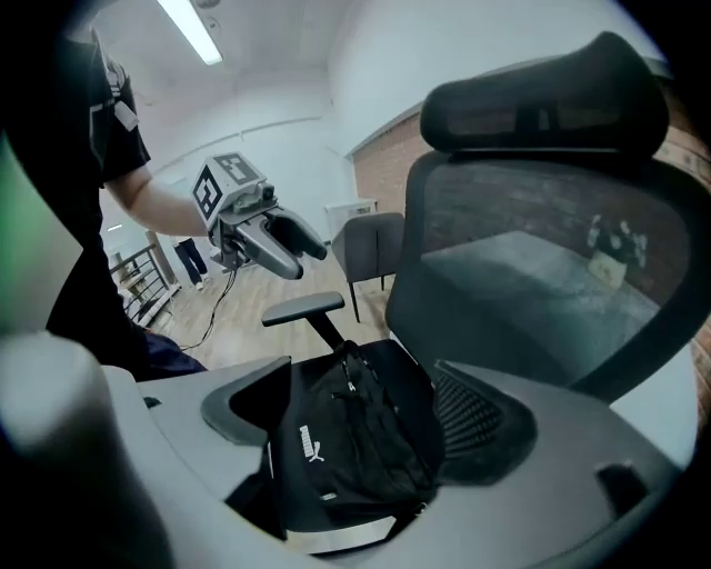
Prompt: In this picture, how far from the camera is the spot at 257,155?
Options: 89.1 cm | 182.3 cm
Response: 182.3 cm

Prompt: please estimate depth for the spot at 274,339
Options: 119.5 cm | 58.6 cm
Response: 119.5 cm

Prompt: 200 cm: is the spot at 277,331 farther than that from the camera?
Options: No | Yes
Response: No

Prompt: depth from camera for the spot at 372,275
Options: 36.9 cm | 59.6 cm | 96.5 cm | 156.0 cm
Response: 96.5 cm

